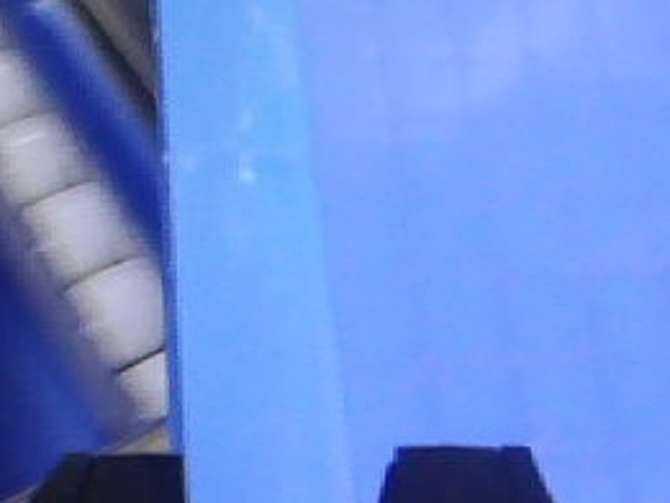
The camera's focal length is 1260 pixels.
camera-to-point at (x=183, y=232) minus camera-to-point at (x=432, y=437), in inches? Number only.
-6.7
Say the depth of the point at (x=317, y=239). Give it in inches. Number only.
5.0
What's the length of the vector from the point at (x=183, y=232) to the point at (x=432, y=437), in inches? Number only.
7.1
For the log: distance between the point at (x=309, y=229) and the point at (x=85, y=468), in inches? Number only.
1.3
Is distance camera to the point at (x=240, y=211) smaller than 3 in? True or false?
false
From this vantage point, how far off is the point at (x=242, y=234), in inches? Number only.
4.9
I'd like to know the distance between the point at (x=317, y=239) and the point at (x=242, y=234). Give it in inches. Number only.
0.3
